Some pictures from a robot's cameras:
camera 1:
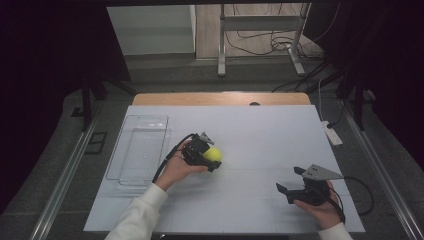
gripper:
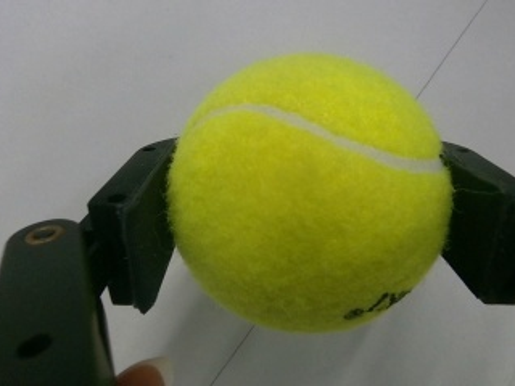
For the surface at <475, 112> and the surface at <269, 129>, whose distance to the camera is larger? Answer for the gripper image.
surface at <475, 112>
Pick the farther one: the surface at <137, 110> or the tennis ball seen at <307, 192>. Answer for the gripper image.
surface at <137, 110>
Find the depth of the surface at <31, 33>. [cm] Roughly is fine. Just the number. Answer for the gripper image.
16
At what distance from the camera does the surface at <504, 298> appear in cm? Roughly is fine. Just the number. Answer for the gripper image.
8
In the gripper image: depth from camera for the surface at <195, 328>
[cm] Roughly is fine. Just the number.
13
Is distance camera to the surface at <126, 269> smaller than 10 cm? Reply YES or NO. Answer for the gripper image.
YES
